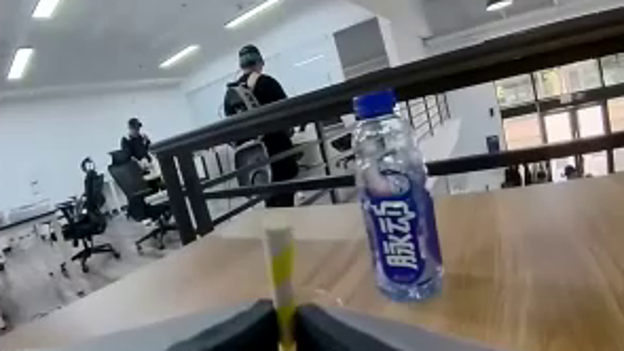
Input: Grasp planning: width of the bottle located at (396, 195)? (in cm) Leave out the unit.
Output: 6.6
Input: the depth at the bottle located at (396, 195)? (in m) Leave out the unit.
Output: 0.275
